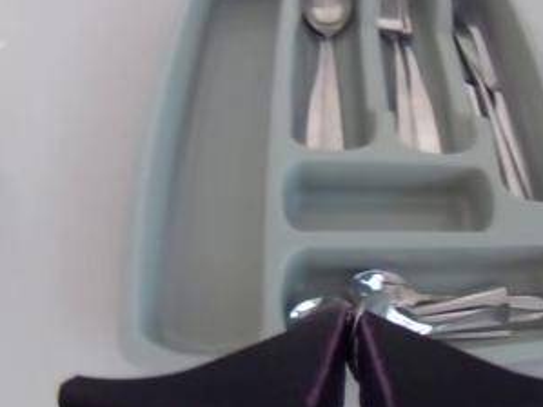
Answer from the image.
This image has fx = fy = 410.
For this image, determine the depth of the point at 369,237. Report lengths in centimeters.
About 21.6cm

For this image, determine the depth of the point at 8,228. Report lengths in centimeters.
About 28.7cm

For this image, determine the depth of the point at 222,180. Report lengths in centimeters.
About 28.5cm

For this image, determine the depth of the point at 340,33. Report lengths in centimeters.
About 33.9cm

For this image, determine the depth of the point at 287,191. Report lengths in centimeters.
About 24.0cm

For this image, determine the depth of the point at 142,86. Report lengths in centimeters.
About 33.4cm

